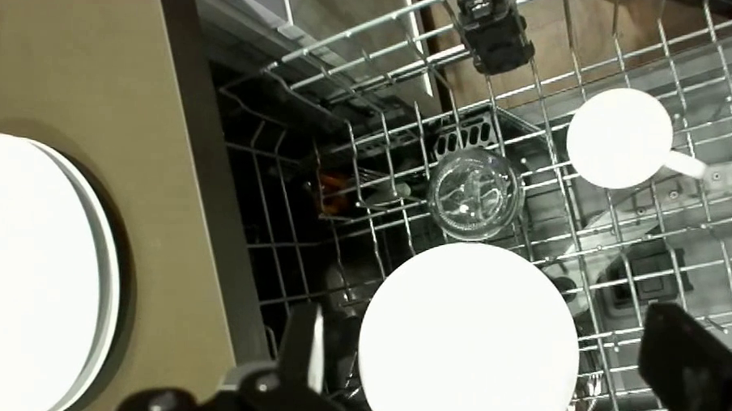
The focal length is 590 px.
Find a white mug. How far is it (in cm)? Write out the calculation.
Location: (620, 138)
Edges: (627, 88), (640, 183)
Size in the image = sqrt((640 - 627)^2 + (183 - 88)^2) = 96 px
Real size: about 7.9 cm
Distance from the camera = focal length * real size / size in the image = 590 * 7.9 / 96 = 48.6 cm
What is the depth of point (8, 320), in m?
0.409
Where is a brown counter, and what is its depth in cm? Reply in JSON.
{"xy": [177, 245], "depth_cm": 38.4}
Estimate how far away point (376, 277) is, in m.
0.692
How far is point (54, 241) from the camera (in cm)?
38.8
